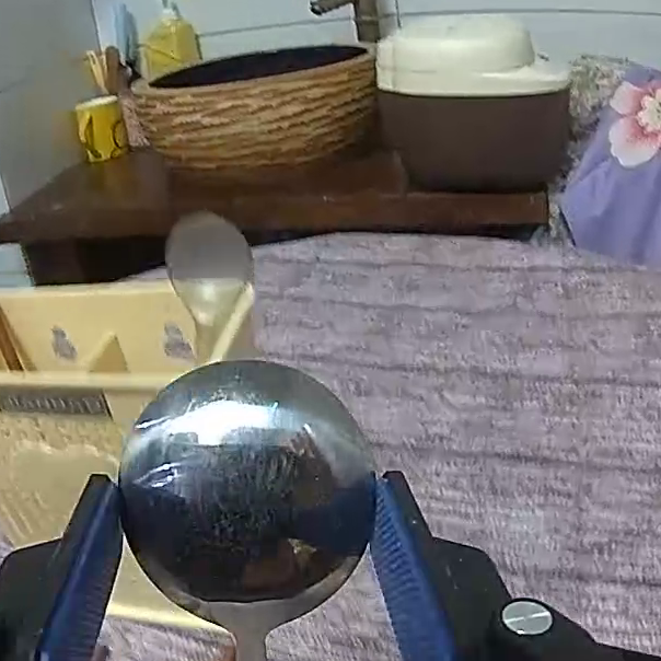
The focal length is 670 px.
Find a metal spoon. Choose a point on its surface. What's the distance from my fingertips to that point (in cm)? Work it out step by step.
Where the fingertips would meet: at (252, 504), depth ≈ 12.9 cm
Metal spoon: at (210, 262), depth ≈ 26.2 cm
Forward = object depth - fingertip depth = 26.2 - 12.9 = 13.3 cm
Right of the fingertips ≈ -1.5 cm
Down from the fingertips ≈ -5.9 cm
Distance = sqrt(forward^2 + right^2 + down^2) = sqrt(13.3^2 + (-1.5)^2 + (-5.9)^2) = 14.6 cm
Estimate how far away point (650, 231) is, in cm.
65.1
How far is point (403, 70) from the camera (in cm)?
70.4
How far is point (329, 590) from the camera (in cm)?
11.8
